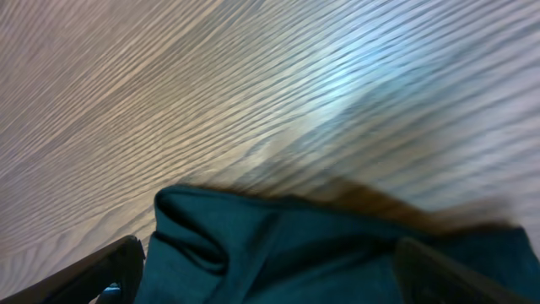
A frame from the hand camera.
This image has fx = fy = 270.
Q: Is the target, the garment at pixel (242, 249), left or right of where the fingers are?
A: left
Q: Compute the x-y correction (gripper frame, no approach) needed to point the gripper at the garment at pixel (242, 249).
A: 0.019 meters left; 0.082 meters down
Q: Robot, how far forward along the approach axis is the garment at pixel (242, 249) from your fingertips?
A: 0.084 meters
